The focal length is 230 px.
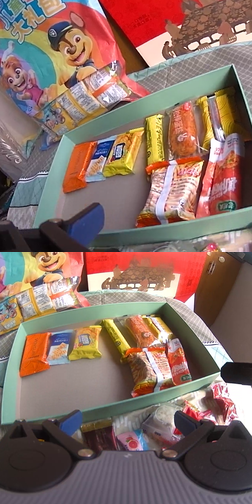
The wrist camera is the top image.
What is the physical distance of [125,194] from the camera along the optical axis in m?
0.362

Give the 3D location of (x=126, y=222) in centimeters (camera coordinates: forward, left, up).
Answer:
(32.4, 0.4, -14.1)

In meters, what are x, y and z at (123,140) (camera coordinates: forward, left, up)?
(0.421, 0.005, -0.026)

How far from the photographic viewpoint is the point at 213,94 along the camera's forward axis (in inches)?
14.48

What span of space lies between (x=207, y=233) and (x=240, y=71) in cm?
31.2

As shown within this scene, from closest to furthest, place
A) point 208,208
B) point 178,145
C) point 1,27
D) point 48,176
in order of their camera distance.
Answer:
point 208,208 < point 178,145 < point 48,176 < point 1,27

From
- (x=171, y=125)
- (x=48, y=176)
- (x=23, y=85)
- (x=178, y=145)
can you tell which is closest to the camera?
(x=178, y=145)

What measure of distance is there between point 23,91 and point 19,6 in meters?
0.228

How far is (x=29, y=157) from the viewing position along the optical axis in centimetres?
72.0

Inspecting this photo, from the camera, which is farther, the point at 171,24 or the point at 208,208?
the point at 171,24

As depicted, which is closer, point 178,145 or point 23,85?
point 178,145

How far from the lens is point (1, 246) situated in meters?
0.075

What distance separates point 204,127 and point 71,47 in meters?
0.364

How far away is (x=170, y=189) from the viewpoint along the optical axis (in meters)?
0.271

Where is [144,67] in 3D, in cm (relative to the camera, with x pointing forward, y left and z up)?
(58.9, -4.3, 15.1)

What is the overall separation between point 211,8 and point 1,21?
504 mm

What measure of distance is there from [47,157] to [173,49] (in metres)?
0.424

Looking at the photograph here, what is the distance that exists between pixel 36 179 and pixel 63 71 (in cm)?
28.6

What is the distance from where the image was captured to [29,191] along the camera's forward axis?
1.916 ft

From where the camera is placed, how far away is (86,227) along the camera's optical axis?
106mm

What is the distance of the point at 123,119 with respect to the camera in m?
0.457

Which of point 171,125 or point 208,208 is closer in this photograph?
point 208,208

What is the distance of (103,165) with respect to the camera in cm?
42.2
